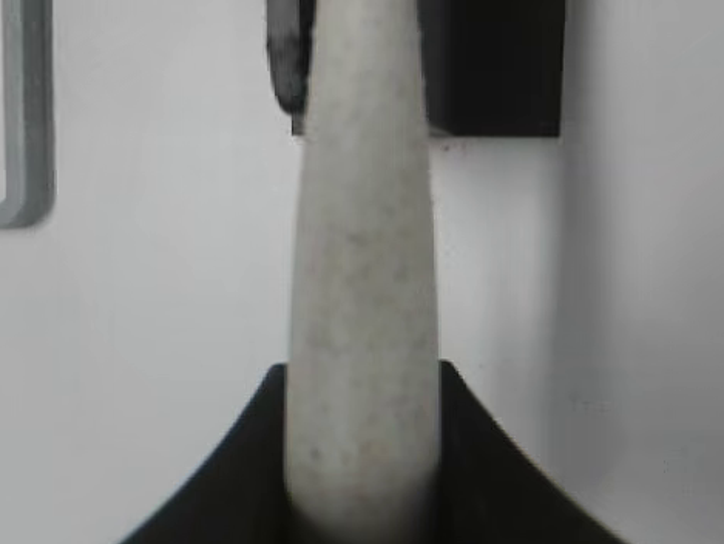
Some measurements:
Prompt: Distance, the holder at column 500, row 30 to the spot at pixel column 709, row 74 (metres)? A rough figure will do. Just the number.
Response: 0.06

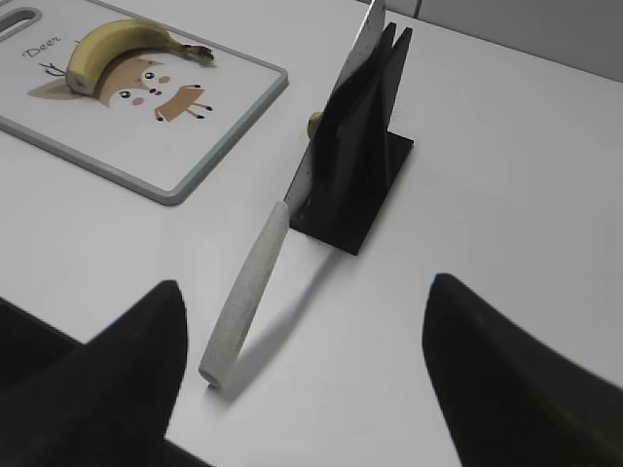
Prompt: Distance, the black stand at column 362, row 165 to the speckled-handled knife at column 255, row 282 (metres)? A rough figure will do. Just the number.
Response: 0.17

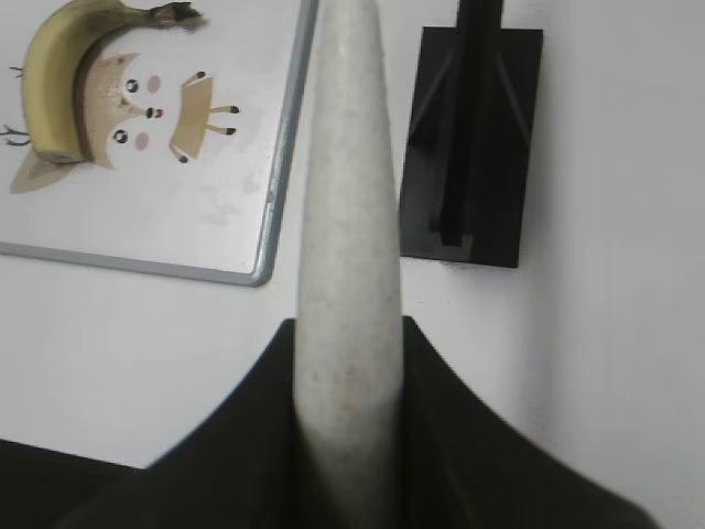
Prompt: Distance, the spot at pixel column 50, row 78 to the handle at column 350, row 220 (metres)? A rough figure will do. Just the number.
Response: 0.37

